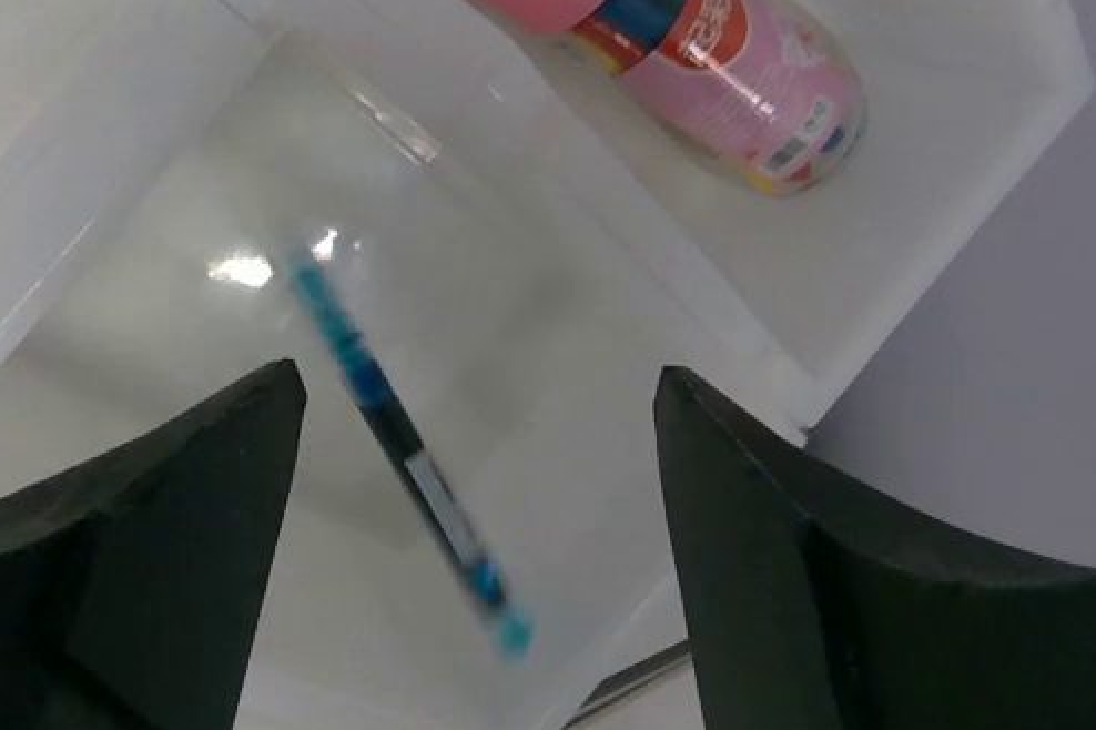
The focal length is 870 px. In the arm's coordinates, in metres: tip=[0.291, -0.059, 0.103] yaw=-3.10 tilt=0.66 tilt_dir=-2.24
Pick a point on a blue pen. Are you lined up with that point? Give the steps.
Blue pen: pixel (367, 380)
Going straight down, the gripper lands at: (333, 232)
Error right in the picture ≈ 0.004 m
Error up in the picture ≈ -0.039 m
Picture right, in the arm's axes = (cos(yaw), sin(yaw)) = (cos(-3.10), sin(-3.10)) = (-0.999, -0.042)
Picture up, in the arm's axes = (-sin(yaw), cos(yaw)) = (0.042, -0.999)
Move = error right * picture right + error up * picture up = 0.004 * (-0.999, -0.042) + (-0.039) * (0.042, -0.999) = (-0.006, 0.039) m
Target = tip + move = (0.291, -0.059) + (-0.006, 0.039) = (0.285, -0.020) m
Distance to move = sqrt((-0.006)^2 + 0.039^2) = 0.039 m
Lined up (within 0.02 m)? 0.039 >= 0.02, so no
